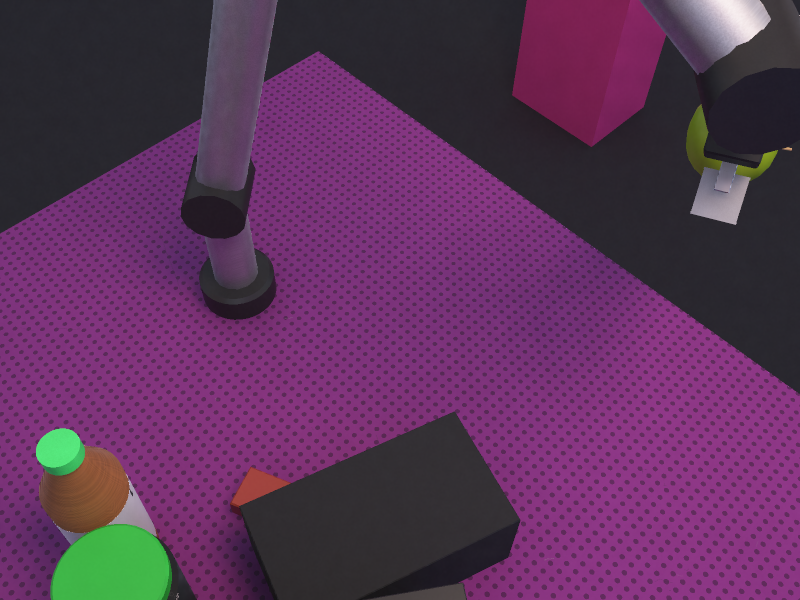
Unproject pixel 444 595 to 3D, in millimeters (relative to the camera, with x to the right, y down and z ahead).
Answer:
(29, 190, 563)

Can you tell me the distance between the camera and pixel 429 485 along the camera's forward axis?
2.351 feet

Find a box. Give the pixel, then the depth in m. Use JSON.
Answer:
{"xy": [385, 520], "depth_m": 0.698}

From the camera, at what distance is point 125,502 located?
0.670m

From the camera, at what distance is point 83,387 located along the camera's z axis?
2.834ft

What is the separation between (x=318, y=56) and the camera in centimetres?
117.0

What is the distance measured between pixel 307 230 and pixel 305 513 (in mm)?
382

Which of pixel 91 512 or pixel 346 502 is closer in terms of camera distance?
pixel 91 512

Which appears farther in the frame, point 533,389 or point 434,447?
point 533,389

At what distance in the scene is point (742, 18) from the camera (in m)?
0.442

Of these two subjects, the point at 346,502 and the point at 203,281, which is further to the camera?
the point at 203,281

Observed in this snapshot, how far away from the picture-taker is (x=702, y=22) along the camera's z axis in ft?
1.461

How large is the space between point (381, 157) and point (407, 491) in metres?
0.478

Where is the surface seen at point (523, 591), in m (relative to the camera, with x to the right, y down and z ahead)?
(0.106, 0.250, 0.753)

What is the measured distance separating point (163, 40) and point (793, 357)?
1852mm

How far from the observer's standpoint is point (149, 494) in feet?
2.621

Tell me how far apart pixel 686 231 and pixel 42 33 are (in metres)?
1.855

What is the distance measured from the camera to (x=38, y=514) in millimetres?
786
